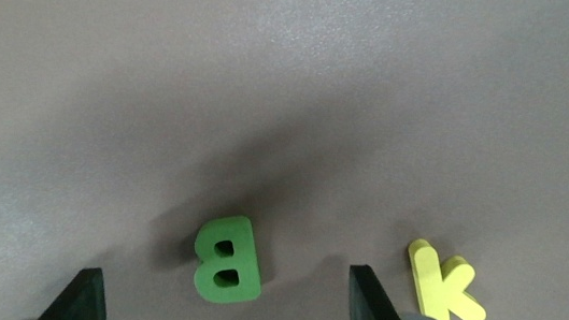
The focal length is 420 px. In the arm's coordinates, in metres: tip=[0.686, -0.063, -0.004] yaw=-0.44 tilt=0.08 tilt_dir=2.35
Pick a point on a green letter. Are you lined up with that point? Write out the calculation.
Green letter: pixel (227, 275)
Going straight down, the gripper lands at: (227, 273)
Error right in the image ≈ 0.000 m
Error up in the image ≈ -0.001 m
Image right, in the arm's axes = (cos(yaw), sin(yaw)) = (cos(-0.44), sin(-0.44)) = (0.905, -0.426)
Image up, in the arm's axes = (-sin(yaw), cos(yaw)) = (0.426, 0.905)
Move = error right × image right + error up × image up = 0.000 × (0.905, -0.426) + (-0.001) × (0.426, 0.905) = (0.000, -0.001) m
Target = tip + move = (0.686, -0.063) + (0.000, -0.001) = (0.686, -0.064) m
Length of the move = √(0.000² + (-0.001)²) = 0.001 m
Lined up (within 0.02 m)? 0.001 < 0.02, so yes
